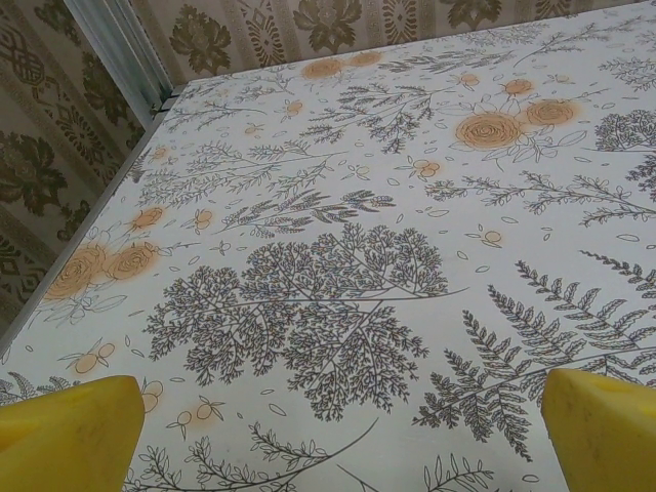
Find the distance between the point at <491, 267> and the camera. 7.5 inches.
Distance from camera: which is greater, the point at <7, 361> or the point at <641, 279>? The point at <7, 361>.
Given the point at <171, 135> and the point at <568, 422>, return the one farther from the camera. The point at <171, 135>.
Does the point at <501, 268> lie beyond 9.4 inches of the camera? Nope.
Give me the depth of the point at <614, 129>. 9.2 inches.
